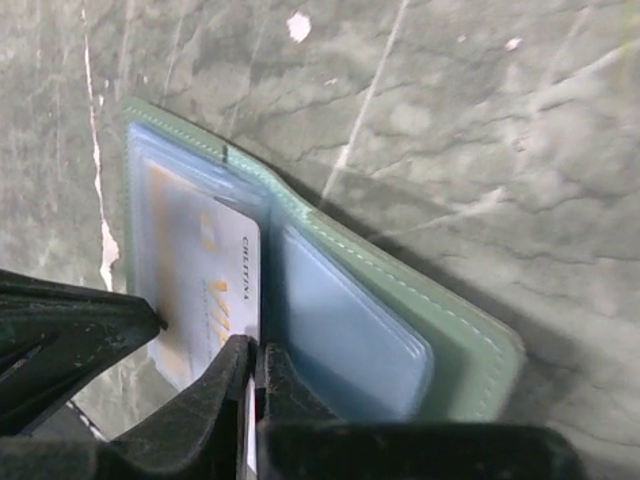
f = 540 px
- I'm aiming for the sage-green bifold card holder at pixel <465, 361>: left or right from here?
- right
